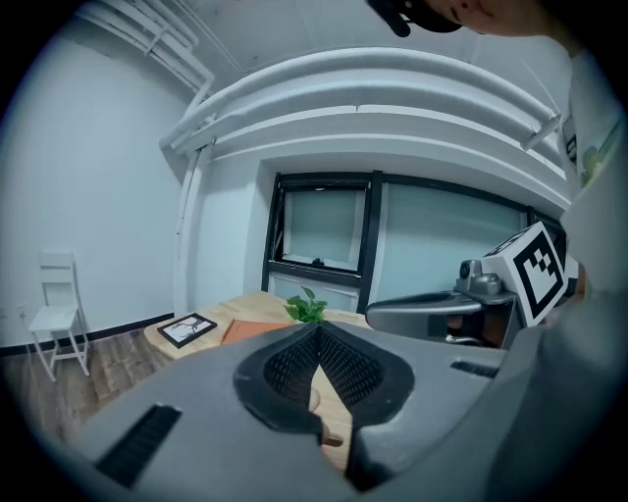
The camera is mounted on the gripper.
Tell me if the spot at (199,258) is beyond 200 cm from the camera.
No.

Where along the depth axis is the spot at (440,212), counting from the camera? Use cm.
~100.4 cm.

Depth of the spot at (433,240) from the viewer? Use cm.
~102.3 cm.

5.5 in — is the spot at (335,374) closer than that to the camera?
Yes.

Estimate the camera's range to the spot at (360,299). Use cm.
~110.3 cm.

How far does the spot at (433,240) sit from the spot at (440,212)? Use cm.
~25.3 cm.

